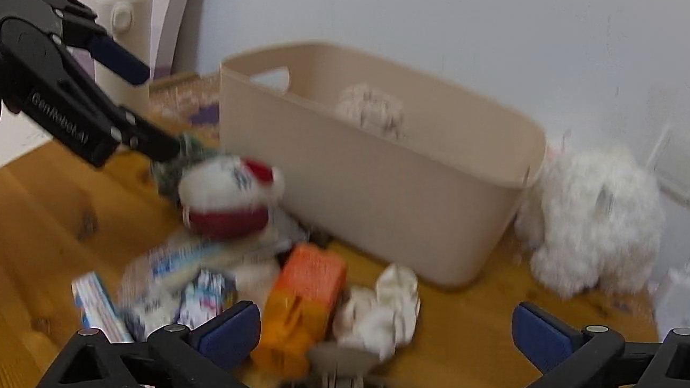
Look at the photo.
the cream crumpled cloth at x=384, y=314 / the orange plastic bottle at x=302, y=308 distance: 2.0 inches
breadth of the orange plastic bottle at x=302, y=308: 1.6 inches
